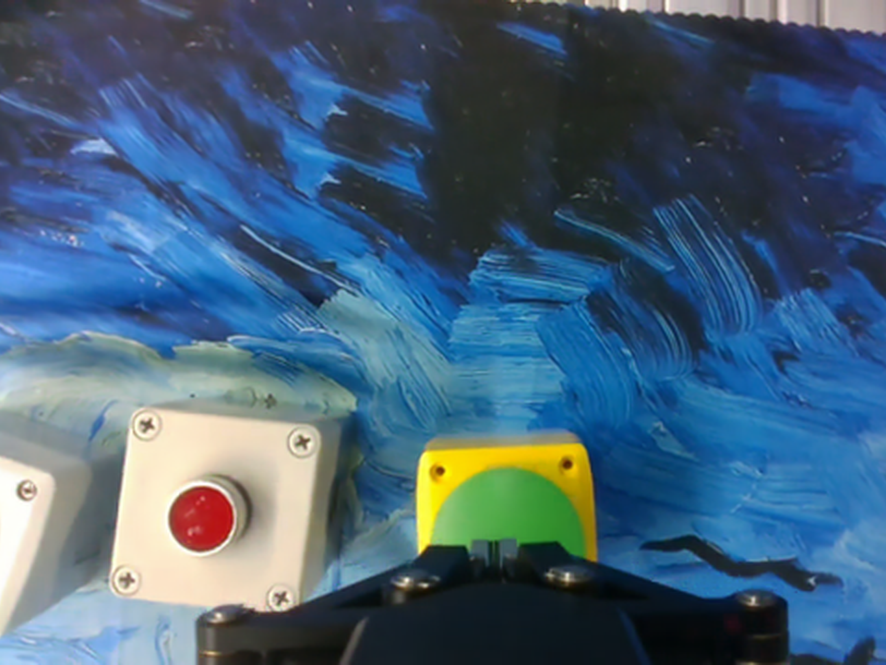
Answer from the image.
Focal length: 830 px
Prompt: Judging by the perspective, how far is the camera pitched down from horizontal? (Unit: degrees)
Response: About 86 deg.

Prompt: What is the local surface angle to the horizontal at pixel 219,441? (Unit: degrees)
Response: About 0 deg.

